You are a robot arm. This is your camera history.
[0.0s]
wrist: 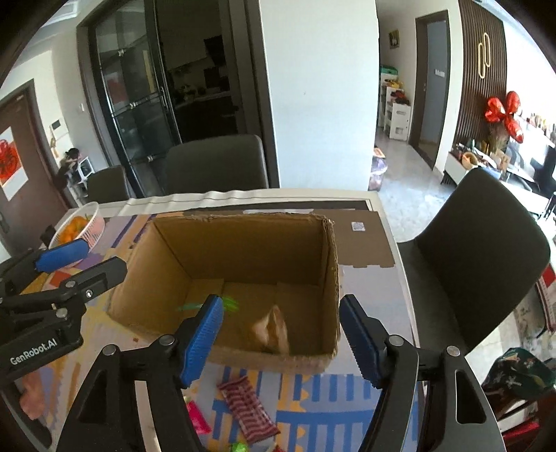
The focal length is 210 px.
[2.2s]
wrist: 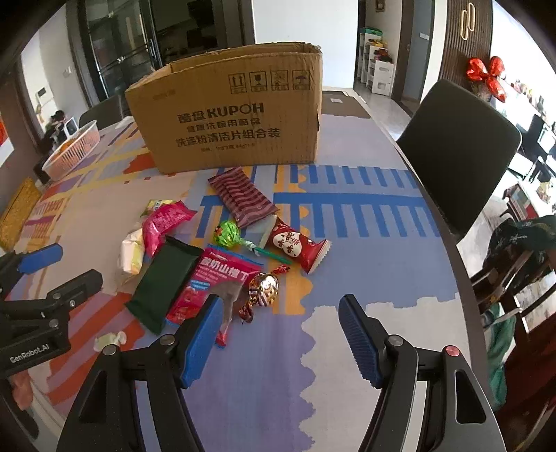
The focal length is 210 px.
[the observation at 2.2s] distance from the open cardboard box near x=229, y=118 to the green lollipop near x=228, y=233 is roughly 13 centimeters
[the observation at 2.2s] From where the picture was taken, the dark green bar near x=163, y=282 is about 17 centimeters away.
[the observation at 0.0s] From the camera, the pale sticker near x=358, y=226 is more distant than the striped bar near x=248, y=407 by 22 centimeters.
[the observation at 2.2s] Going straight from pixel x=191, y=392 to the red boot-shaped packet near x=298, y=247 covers 15 centimeters.
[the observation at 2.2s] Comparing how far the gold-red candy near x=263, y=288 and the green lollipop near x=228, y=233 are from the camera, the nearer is the gold-red candy.
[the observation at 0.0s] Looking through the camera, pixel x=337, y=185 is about 136 centimeters away.
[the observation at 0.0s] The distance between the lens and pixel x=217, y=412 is 21 centimeters.
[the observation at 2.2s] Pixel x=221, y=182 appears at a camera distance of 25 centimeters.
